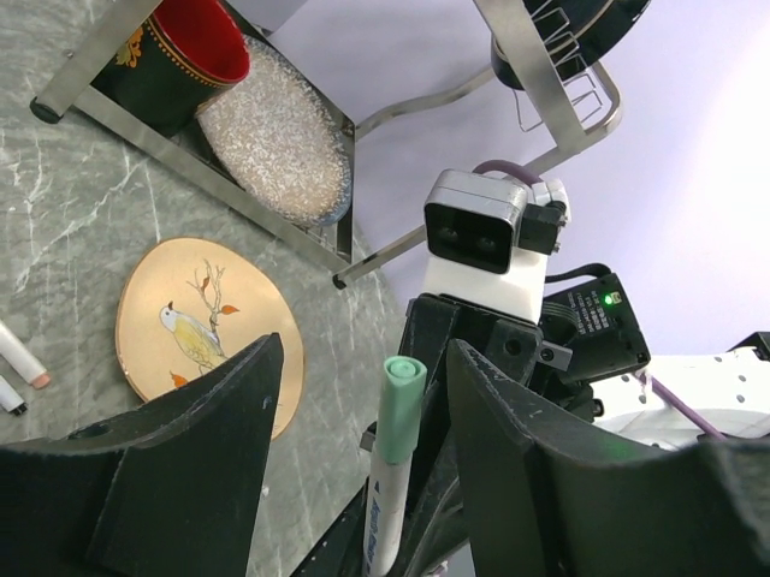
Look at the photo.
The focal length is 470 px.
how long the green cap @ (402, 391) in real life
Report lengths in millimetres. 31 mm
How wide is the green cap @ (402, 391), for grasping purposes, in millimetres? 11 mm
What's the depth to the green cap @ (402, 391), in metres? 0.123 m
